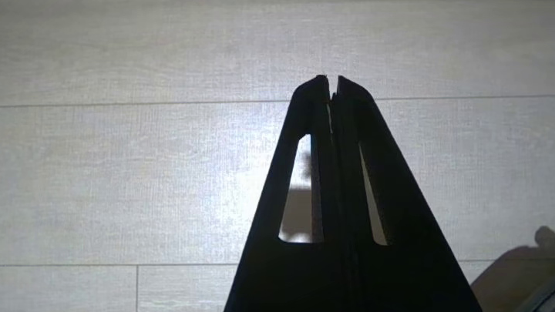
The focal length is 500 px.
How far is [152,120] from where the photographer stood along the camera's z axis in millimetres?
626

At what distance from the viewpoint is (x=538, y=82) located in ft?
1.991

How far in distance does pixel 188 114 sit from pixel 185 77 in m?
0.047

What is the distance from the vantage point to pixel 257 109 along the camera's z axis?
62.1cm

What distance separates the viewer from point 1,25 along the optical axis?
2.098 ft

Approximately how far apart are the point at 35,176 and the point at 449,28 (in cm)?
55.0

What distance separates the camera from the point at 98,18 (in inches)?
24.97

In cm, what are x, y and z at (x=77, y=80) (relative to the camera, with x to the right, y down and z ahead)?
(-25.3, -9.7, 63.3)

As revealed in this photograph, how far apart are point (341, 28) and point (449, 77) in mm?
148

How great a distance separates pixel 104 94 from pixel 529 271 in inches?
22.11

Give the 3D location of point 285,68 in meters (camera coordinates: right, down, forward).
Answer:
(0.010, -0.110, 0.621)

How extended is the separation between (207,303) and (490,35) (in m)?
0.478

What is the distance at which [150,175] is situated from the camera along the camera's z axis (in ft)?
2.046

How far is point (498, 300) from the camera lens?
0.599 meters

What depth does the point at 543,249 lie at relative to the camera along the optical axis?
599 mm

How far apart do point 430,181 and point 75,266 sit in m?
0.443

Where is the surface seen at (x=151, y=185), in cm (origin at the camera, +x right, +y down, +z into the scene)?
(-15.4, 3.4, 62.3)

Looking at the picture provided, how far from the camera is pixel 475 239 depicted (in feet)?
1.979
